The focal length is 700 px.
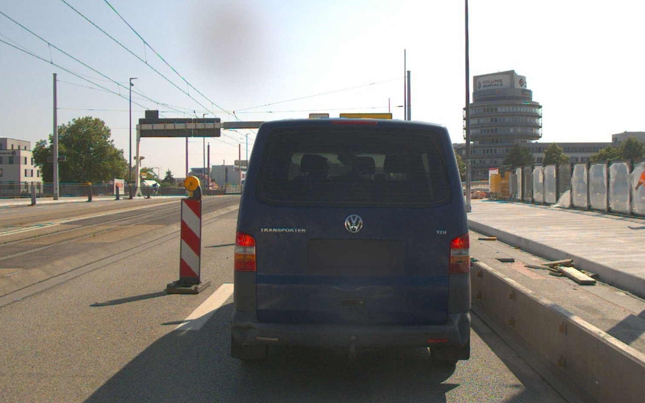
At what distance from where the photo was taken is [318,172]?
509 cm

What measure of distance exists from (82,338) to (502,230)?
14123 millimetres

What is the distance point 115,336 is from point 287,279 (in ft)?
8.46

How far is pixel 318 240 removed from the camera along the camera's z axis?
4987 mm

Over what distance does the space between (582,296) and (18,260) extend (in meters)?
8.60

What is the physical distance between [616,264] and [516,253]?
381 centimetres

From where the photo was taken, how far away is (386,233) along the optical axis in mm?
4996

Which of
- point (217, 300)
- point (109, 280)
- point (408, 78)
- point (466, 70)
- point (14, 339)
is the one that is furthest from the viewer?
point (408, 78)

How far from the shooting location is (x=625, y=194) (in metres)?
23.3

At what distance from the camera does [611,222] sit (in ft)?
64.3

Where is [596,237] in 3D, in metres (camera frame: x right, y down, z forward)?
(6.26, 0.78, 15.68)

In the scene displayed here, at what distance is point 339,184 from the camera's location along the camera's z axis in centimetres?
508

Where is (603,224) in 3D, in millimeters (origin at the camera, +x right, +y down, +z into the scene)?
(7735, 627, 18877)

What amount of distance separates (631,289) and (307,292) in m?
7.14

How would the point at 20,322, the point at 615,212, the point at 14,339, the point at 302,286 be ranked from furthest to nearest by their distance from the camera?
the point at 615,212 → the point at 20,322 → the point at 14,339 → the point at 302,286

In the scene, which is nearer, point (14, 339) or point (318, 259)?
point (318, 259)

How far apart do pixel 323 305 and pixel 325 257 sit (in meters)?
0.35

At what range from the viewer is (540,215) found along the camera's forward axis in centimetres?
2371

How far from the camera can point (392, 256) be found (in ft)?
16.5

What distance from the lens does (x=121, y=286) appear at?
9.91 m

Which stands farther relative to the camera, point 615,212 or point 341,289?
point 615,212

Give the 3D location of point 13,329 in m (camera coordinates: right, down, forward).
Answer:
(-3.12, 1.22, 7.23)

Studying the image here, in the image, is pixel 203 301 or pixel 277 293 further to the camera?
pixel 203 301
